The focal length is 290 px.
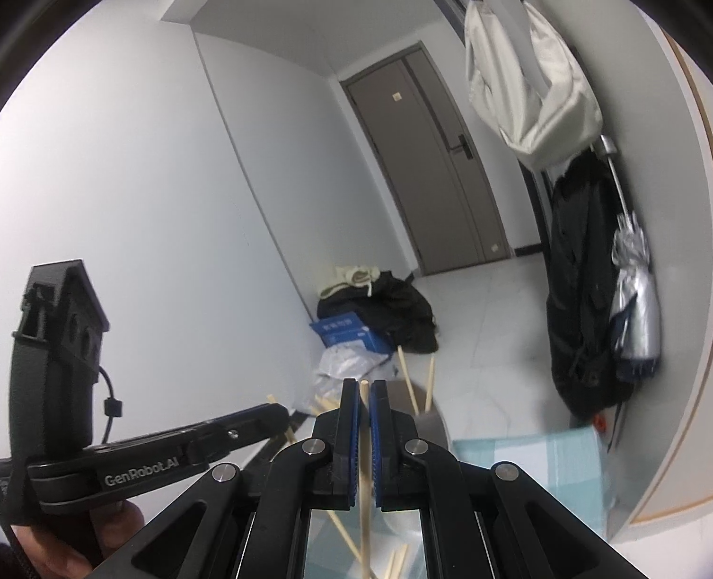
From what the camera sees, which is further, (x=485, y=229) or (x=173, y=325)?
(x=485, y=229)

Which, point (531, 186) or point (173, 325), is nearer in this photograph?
point (531, 186)

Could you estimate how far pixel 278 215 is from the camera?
4.861 feet

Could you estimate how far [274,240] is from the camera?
4.689 ft

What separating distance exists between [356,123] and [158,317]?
2280mm

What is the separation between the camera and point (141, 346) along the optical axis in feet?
2.63

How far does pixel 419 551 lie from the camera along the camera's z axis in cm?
22.8

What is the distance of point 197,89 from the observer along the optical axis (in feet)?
3.64

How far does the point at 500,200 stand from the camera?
82.85 inches

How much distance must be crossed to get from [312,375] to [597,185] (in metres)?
1.41

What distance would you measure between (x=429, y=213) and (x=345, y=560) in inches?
99.57

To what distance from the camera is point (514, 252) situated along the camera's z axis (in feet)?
7.26

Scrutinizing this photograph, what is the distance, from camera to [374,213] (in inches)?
93.26

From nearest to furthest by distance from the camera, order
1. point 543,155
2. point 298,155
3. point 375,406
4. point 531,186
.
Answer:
point 375,406
point 543,155
point 531,186
point 298,155

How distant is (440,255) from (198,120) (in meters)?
2.20

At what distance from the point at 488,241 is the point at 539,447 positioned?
2287 mm

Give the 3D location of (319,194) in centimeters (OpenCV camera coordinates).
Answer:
(-24.0, -61.7, 181.5)

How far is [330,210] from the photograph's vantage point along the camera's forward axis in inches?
73.42

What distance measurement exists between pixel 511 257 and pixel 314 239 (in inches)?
65.71

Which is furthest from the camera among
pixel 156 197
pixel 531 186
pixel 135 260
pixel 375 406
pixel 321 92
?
pixel 321 92

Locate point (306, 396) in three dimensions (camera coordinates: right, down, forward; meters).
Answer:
(-0.238, 0.500, 1.300)

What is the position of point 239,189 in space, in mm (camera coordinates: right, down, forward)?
(-571, -495, 1293)
